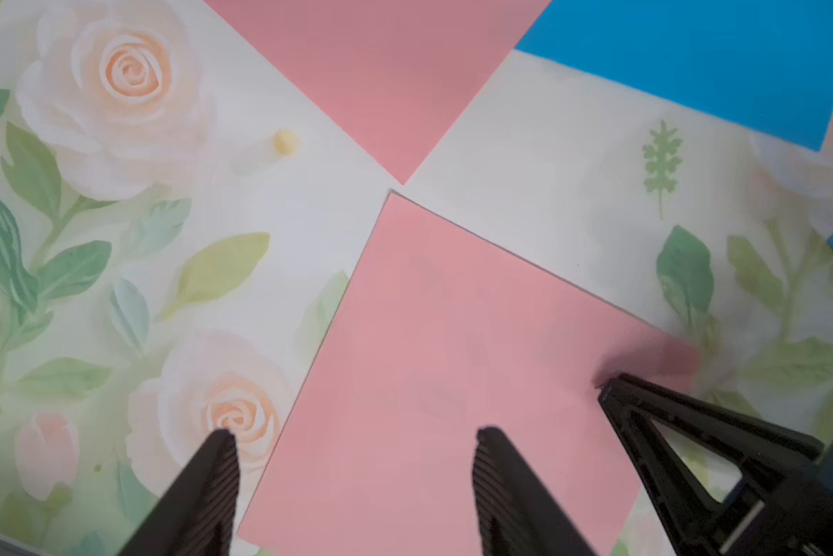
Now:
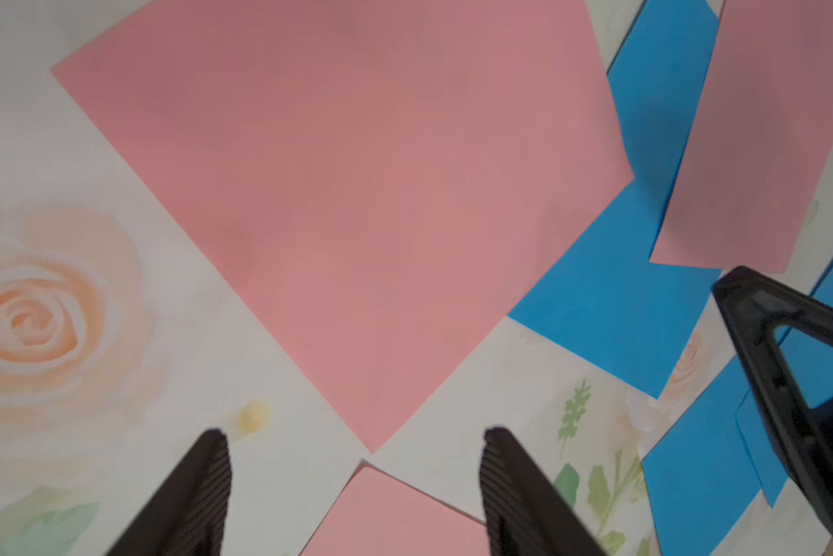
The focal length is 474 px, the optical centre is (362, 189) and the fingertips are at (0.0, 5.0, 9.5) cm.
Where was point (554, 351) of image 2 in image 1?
[600, 85]
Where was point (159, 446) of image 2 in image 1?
[221, 160]
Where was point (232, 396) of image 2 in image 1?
[268, 125]
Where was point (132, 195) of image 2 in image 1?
out of view
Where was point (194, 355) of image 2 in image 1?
[232, 93]
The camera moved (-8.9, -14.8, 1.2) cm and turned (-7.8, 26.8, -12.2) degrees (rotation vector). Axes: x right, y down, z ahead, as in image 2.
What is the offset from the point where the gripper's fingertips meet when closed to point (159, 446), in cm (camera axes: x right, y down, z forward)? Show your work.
In image 1: (221, 160)
Lens distortion: small
With the camera's turn undone = (221, 160) rotated by (7.8, -26.8, 12.2) degrees = (-70, 5)
Disparity in y = 5 − 446 = -441 px
Pixels from centre = 5 − 189 = -184 px
Depth = (focal length × move down − pixels from centre × move ahead) / disparity = (474 × (-14.8) − (-184) × 1.2) / (-441) = (-7015.2 − (-220.8)) / (-441) = -6794.4 / (-441) = 15.4 cm
Right of the camera ≈ -6.6 cm
Down from the camera ≈ 7.8 cm
Offset = (right, down, depth) − fingertips = (-6.6, 7.8, 15.4) − (0.0, 5.0, 9.5) = (-6.6, 2.8, 5.9) cm
Is that point where the fingertips would close? no
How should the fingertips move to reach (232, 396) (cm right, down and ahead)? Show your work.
In image 1: (268, 125)
Lens distortion: small
With the camera's turn undone = (268, 125) rotated by (7.8, -26.8, 12.2) degrees = (15, -19)
Disparity in y = -19 − 396 = -415 px
Pixels from centre = -19 − 189 = -208 px
Depth = (focal length × move down − pixels from centre × move ahead) / disparity = (474 × (-14.8) − (-208) × 1.2) / (-415) = (-7015.2 − (-249.6)) / (-415) = -6765.6 / (-415) = 16.3 cm
Right of the camera ≈ -4.5 cm
Down from the camera ≈ 6.7 cm
Offset = (right, down, depth) − fingertips = (-4.5, 6.7, 16.3) − (0.0, 5.0, 9.5) = (-4.5, 1.7, 6.8) cm
Is that point where the fingertips would close? no
